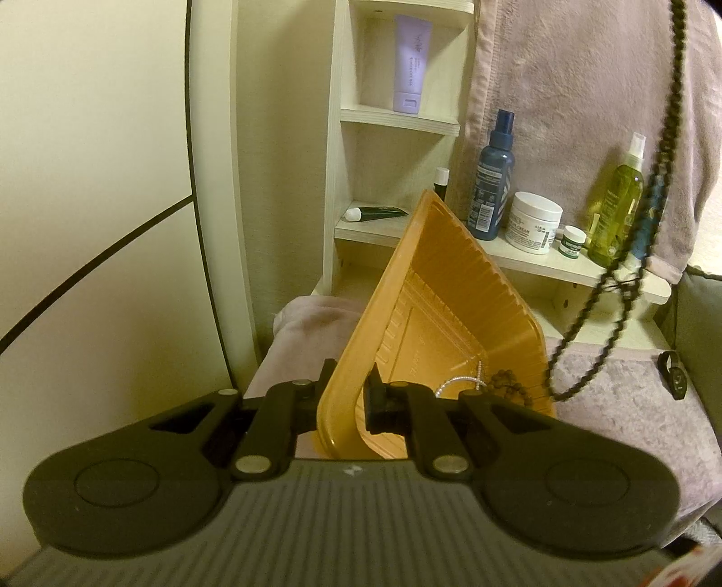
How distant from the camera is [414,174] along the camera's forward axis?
40.9 centimetres

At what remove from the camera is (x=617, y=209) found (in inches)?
12.76

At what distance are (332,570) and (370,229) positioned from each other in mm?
352

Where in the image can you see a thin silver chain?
(455, 379)

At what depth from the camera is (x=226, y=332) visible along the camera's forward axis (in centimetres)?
56.0

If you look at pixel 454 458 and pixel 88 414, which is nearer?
pixel 454 458

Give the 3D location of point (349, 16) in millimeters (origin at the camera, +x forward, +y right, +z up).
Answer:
(234, -4, 249)

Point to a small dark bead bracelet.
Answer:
[509,384]

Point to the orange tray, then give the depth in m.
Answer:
(455, 325), 0.335 m

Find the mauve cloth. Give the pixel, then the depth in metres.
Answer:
(631, 407), 0.307 metres

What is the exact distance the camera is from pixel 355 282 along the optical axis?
452 mm

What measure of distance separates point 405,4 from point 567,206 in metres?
0.320

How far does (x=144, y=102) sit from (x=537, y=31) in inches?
17.65

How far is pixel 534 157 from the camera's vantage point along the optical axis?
0.350 metres

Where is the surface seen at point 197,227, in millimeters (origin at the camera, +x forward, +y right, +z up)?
(434, -220, 87)

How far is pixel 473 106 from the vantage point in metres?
0.334

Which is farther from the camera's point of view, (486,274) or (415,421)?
(486,274)

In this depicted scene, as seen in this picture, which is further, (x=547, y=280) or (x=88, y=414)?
(x=547, y=280)

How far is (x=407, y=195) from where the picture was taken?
16.70 inches

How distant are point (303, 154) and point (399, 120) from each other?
15.6 cm

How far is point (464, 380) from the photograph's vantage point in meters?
0.306
